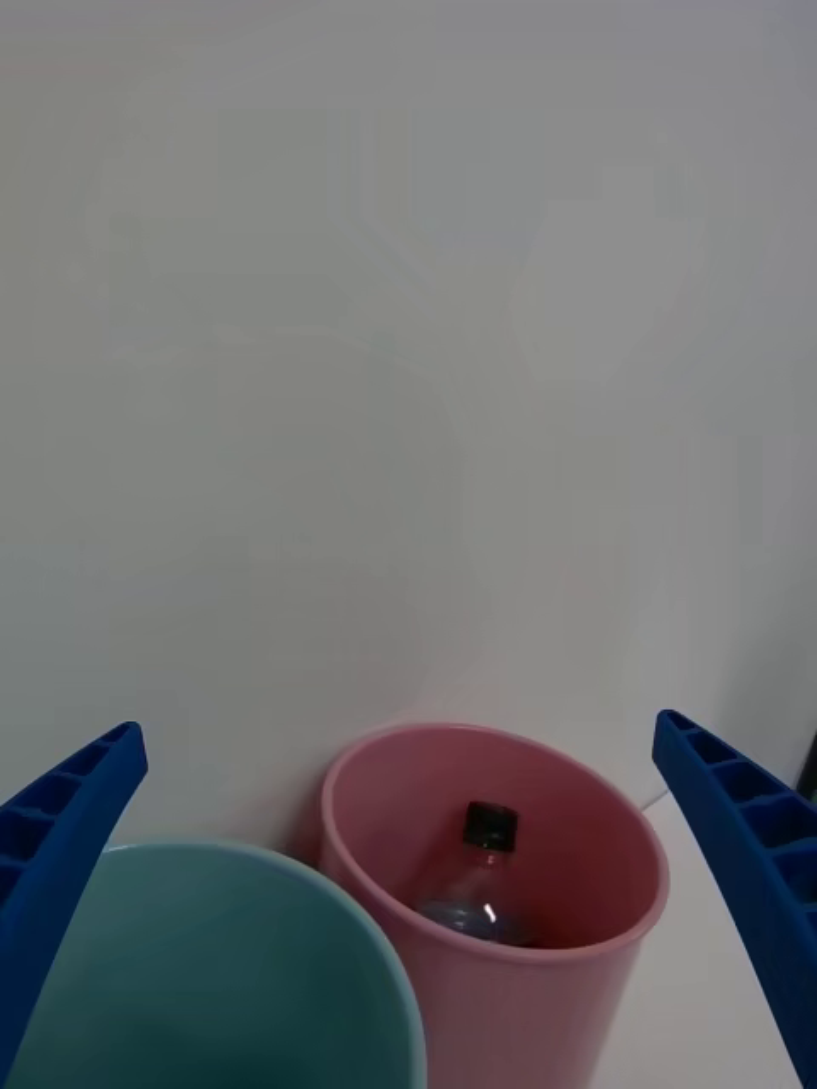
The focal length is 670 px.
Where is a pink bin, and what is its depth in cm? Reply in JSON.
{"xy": [560, 987], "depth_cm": 25.8}
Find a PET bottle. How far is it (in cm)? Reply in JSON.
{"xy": [482, 873], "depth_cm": 40.9}
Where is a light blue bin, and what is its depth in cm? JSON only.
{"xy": [220, 969], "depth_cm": 26.6}
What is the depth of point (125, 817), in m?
0.276
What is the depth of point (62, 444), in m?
0.217
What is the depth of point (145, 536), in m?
0.247
